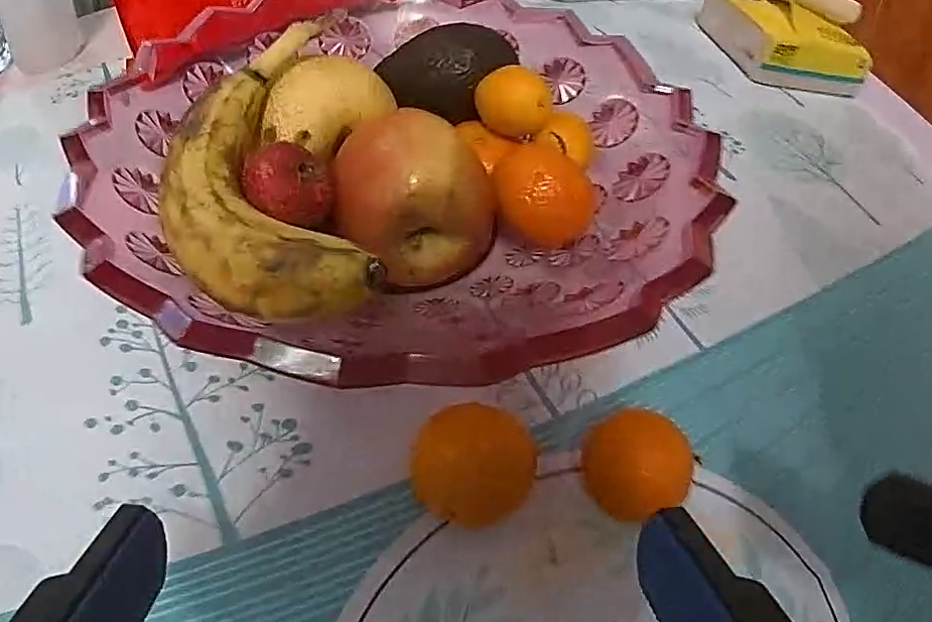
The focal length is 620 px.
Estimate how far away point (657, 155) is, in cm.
24.8
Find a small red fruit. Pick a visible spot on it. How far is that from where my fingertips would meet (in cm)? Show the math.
Where the fingertips would meet: pixel (393, 505), depth ~ 13.1 cm
Small red fruit: pixel (283, 180), depth ~ 21.0 cm
Forward = object depth - fingertip depth = 21.0 - 13.1 = 7.9 cm
Right of the fingertips ~ -3.9 cm
Down from the fingertips ~ -9.2 cm
Straight-line distance = sqrt(forward**2 + right**2 + down**2) = sqrt(7.9**2 + (-3.9)**2 + (-9.2)**2) = 12.7 cm
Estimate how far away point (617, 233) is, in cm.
23.8
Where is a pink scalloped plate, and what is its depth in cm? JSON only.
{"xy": [663, 185], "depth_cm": 23.6}
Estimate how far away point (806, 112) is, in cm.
38.7
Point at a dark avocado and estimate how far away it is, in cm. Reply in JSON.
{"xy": [439, 67], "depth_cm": 27.3}
